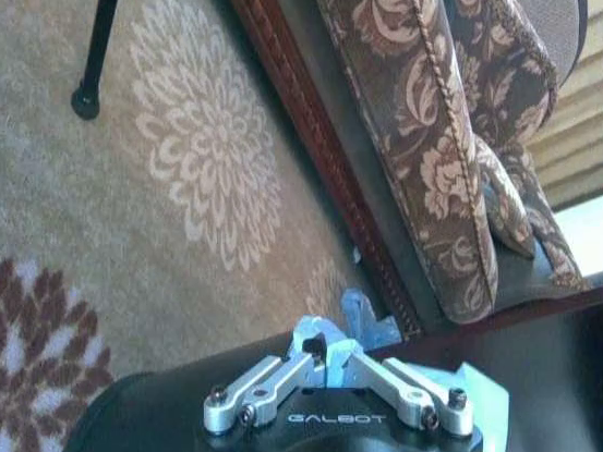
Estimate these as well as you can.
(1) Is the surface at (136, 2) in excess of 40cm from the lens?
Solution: yes
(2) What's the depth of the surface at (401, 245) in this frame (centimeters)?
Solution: 115.2cm.
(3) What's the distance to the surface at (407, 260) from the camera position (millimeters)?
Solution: Close to 1190mm.
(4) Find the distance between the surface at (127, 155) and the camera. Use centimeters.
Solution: Roughly 53.7cm from the viewpoint.
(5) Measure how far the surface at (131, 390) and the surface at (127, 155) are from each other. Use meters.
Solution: approx 0.265m
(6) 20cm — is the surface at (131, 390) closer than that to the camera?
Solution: no
